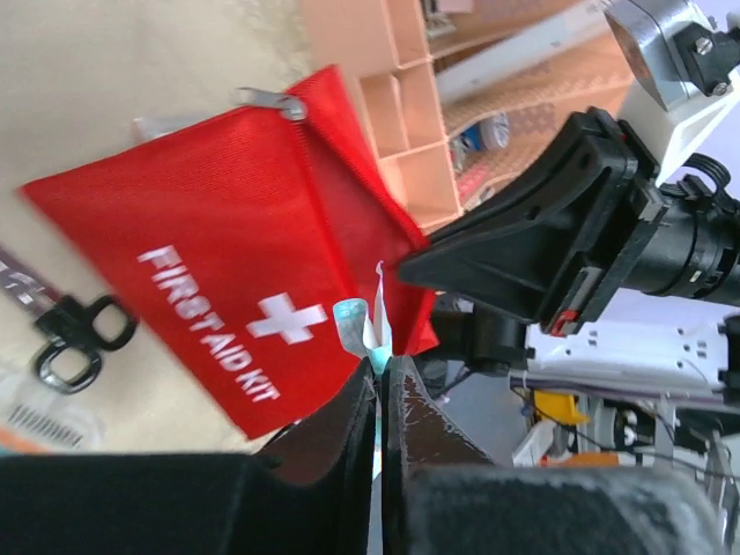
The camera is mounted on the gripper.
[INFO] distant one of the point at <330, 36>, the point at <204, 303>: The point at <330, 36>.
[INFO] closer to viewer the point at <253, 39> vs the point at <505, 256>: The point at <505, 256>.
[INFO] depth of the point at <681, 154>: 19.8 centimeters.
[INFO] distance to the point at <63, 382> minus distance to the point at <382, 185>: 6.8 centimeters.
